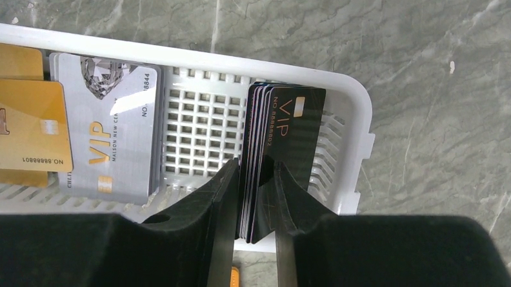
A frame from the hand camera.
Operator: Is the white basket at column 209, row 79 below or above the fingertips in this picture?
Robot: above
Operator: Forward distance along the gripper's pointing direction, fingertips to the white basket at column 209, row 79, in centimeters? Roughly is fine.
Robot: 6cm
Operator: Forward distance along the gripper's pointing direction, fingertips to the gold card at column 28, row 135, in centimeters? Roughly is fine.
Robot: 2cm
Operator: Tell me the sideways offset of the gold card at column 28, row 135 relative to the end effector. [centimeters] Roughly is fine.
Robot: left: 13cm
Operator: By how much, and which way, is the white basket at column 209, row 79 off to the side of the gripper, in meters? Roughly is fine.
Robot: left: 0.03m
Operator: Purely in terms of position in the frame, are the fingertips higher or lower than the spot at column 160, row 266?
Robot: higher
